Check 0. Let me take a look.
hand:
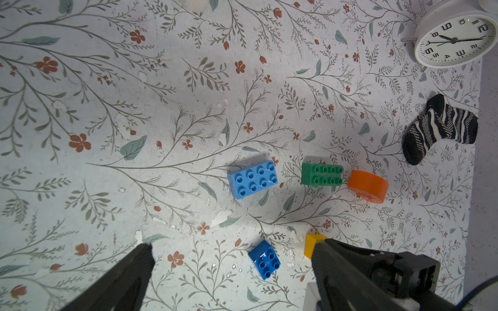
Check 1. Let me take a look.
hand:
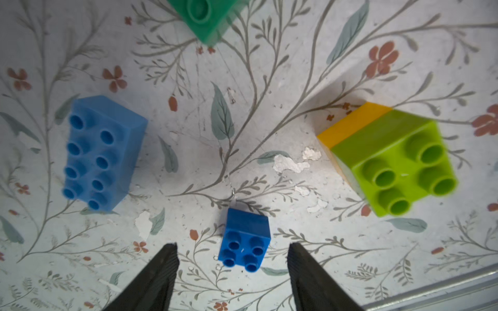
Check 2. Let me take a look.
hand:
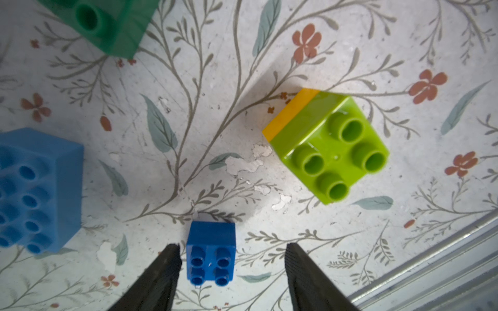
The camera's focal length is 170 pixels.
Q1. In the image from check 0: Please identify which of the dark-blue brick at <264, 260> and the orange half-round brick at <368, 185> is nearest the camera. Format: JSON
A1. {"result": "dark-blue brick"}

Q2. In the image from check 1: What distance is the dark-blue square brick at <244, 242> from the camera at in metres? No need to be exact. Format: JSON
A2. {"result_m": 0.12}

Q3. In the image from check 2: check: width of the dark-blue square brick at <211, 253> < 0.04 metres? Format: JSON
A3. {"result": true}

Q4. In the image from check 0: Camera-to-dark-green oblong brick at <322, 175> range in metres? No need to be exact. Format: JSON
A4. {"result_m": 0.27}

